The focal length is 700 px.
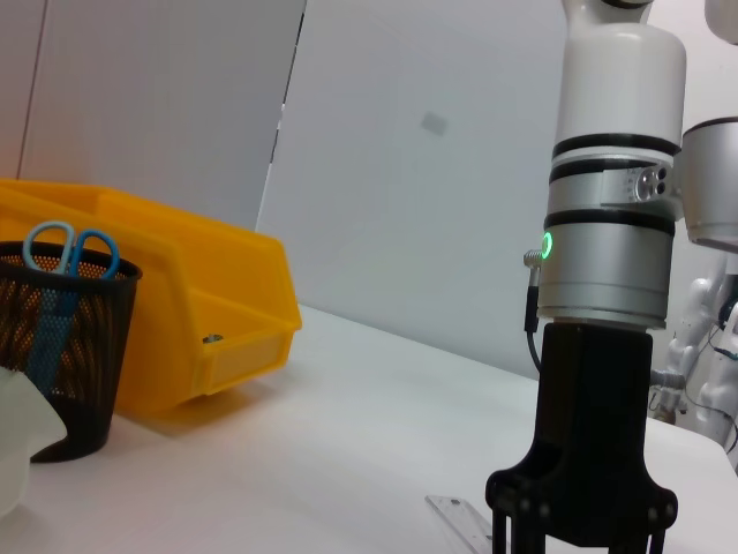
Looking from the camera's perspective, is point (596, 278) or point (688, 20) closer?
point (596, 278)

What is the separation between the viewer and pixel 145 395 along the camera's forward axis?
1.500 ft

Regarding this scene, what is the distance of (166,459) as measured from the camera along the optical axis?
0.418 metres

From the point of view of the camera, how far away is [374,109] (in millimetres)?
862

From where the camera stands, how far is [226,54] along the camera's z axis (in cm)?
74.7

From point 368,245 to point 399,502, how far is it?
0.484m

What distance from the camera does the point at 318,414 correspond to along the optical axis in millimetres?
549

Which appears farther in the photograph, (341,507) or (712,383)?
(712,383)

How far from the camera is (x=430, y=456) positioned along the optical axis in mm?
521

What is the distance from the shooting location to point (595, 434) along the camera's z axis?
30.9 cm

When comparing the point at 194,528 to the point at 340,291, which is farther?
the point at 340,291

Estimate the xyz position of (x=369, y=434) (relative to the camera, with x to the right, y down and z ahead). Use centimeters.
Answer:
(0.6, 11.8, 53.6)

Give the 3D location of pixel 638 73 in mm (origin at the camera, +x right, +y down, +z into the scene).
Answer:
(130, -97, 334)

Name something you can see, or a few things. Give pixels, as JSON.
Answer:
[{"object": "clear ruler", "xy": [460, 523]}]

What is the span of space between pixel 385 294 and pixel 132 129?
1.224ft

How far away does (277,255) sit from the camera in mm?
552

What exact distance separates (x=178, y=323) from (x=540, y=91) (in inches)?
21.53

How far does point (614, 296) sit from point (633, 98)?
0.308 feet
